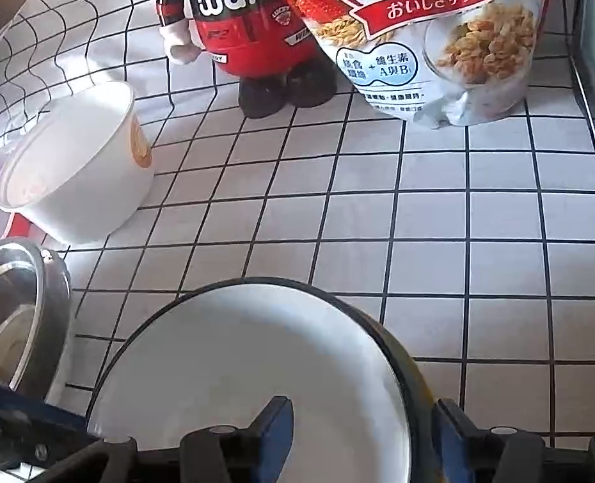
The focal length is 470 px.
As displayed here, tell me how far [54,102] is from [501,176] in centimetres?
48.7

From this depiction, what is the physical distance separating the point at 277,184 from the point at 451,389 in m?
0.195

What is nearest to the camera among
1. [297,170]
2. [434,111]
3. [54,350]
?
[54,350]

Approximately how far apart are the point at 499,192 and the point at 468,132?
62 mm

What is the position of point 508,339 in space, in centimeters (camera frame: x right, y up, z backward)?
(11.1, -5.0, -23.0)

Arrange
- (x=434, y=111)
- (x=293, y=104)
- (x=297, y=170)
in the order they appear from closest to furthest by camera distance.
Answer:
(x=434, y=111), (x=297, y=170), (x=293, y=104)

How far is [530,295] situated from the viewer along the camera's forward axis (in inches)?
9.46

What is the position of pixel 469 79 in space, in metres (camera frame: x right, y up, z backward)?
(0.112, 0.112, -0.294)

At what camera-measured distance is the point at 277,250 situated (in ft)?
1.028

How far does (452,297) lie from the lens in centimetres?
25.5

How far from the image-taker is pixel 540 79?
0.339 m

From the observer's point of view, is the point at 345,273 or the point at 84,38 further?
the point at 84,38

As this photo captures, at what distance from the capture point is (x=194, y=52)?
0.363m

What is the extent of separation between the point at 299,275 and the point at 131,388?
5.84 inches

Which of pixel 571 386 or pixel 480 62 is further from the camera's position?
pixel 480 62

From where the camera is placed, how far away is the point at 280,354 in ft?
0.501

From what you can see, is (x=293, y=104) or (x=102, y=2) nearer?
(x=293, y=104)

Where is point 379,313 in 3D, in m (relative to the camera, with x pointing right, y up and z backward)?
(0.046, -0.040, -0.264)

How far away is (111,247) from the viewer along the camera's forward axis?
14.66 inches

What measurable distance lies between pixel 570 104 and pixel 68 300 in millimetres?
389

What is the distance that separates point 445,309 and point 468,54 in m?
0.168

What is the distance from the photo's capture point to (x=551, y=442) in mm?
191

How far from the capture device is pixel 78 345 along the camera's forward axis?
322 millimetres
